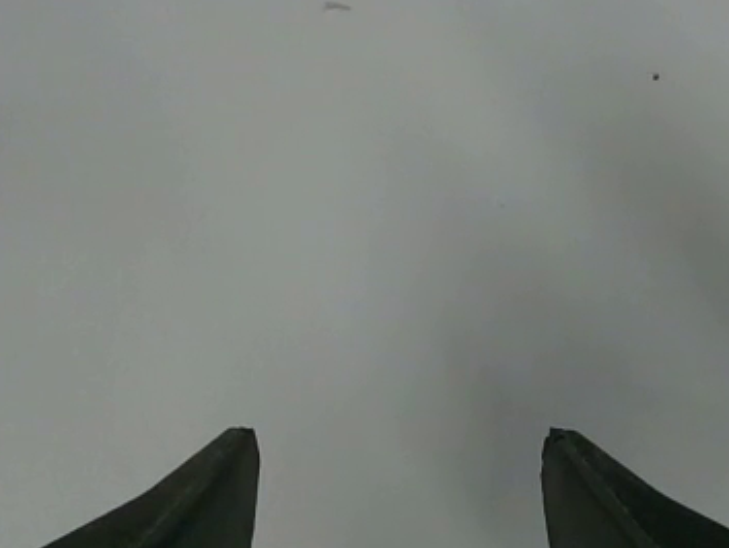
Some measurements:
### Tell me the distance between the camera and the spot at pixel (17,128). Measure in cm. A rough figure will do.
43 centimetres

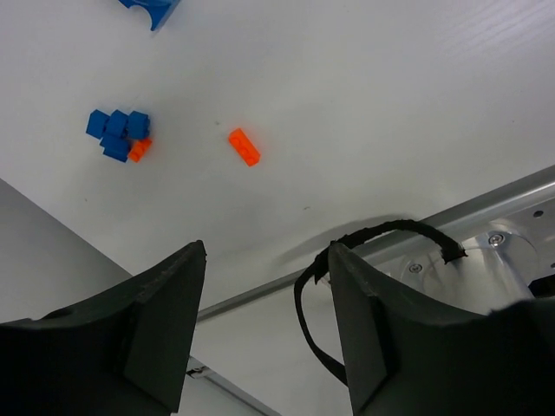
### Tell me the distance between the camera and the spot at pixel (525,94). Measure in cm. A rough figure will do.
19 centimetres

